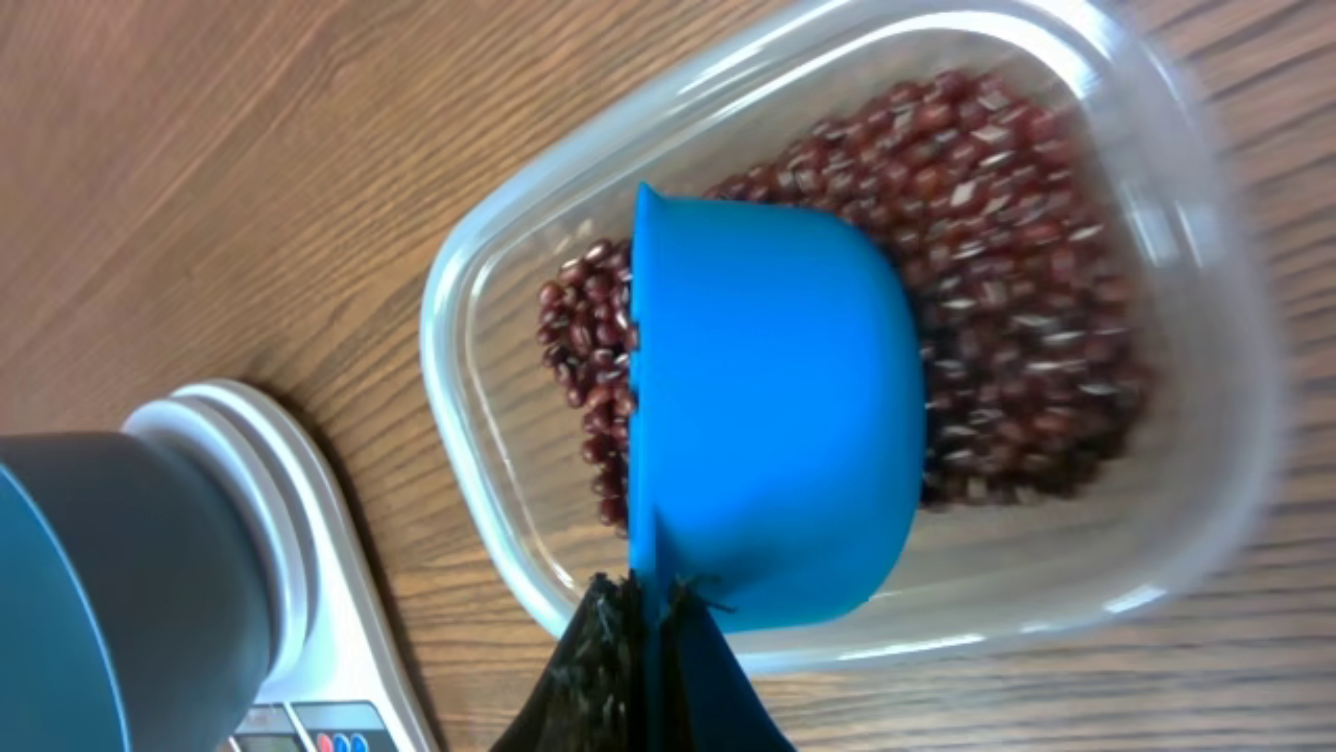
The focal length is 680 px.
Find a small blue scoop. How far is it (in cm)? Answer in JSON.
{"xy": [773, 397], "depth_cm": 10.7}
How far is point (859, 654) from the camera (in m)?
0.20
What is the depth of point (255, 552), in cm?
27.9
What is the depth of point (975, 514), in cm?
18.2
